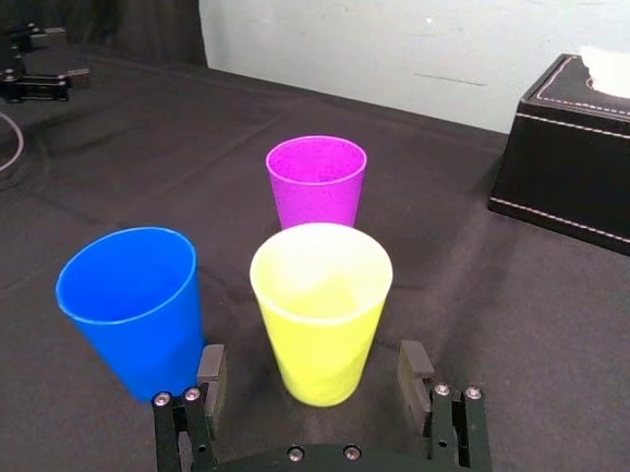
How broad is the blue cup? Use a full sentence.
The blue cup is approximately 0.055 meters in width.
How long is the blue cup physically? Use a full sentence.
Based on the photo, the length of the blue cup is estimated at 0.090 meters.
